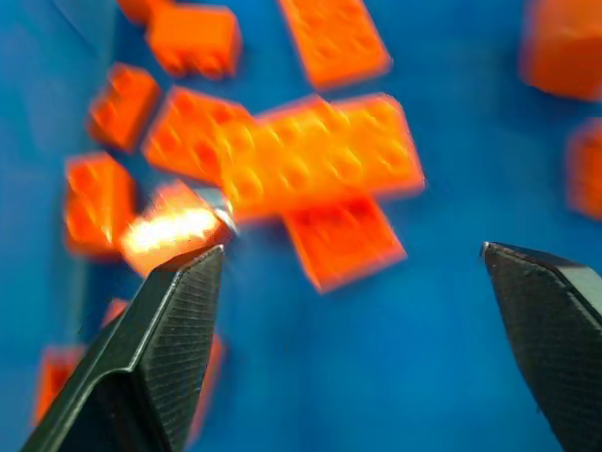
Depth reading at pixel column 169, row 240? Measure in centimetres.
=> 13.1
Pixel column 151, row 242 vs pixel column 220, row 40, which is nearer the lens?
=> pixel column 151, row 242
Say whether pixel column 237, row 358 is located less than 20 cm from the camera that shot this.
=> Yes.
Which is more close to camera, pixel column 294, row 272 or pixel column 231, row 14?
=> pixel column 294, row 272
